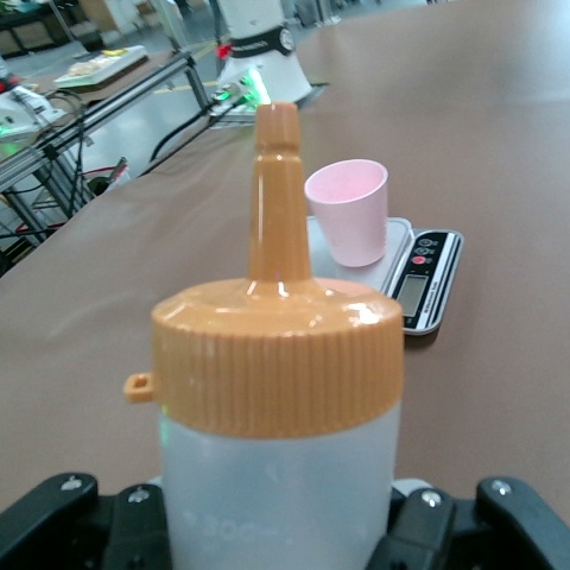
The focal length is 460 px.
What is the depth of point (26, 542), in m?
0.09
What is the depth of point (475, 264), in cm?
47.1
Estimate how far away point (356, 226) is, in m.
0.42
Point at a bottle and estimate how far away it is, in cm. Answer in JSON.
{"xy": [280, 393], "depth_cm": 7.2}
